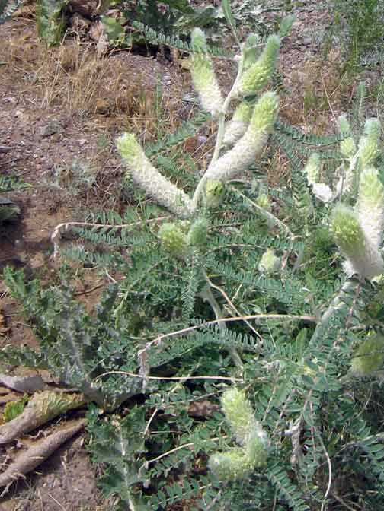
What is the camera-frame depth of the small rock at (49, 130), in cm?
250.6
